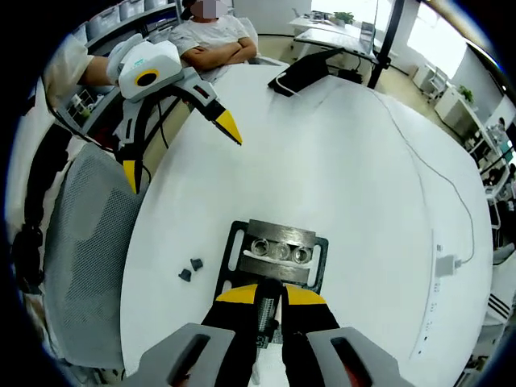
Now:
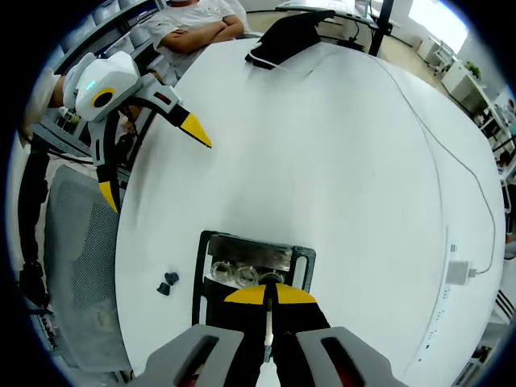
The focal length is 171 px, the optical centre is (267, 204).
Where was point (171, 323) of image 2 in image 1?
[186, 313]
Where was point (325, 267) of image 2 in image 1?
[335, 254]
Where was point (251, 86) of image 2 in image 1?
[272, 109]
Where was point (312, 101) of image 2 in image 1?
[322, 126]
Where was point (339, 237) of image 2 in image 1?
[345, 230]
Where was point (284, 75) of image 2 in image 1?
[299, 102]
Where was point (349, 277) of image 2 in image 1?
[355, 264]
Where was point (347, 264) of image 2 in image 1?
[352, 253]
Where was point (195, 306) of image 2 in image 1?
[218, 292]
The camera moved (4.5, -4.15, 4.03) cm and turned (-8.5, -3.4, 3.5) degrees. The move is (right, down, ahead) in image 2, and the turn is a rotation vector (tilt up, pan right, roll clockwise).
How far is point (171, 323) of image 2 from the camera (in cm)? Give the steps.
In image 1: (186, 313)
Lens distortion: too large to triangulate
Estimated depth ≈ 17.6 cm
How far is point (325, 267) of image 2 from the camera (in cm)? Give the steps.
In image 1: (335, 254)
Lens distortion: too large to triangulate
Estimated depth ≈ 18.0 cm
